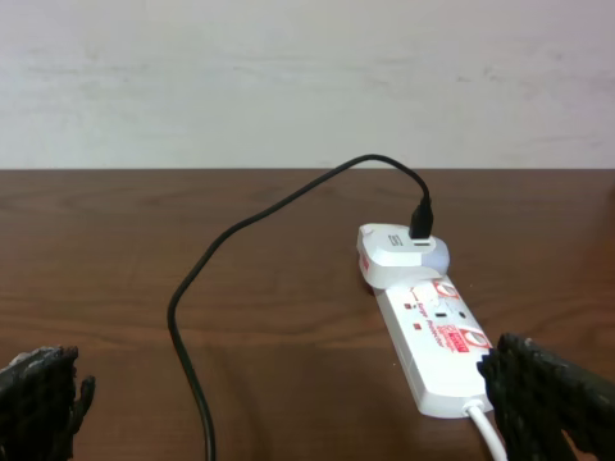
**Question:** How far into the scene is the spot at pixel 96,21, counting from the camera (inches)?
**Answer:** Around 19.5 inches.

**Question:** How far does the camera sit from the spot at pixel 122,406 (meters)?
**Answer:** Around 0.266 meters.

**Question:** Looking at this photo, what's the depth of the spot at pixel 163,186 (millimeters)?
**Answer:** Around 551 millimeters.

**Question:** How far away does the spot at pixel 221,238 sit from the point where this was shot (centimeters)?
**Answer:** Around 44.4 centimeters.

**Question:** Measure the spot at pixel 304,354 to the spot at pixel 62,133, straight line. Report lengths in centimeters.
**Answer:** Around 48.1 centimeters.

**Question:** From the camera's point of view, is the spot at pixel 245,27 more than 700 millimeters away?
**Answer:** No.

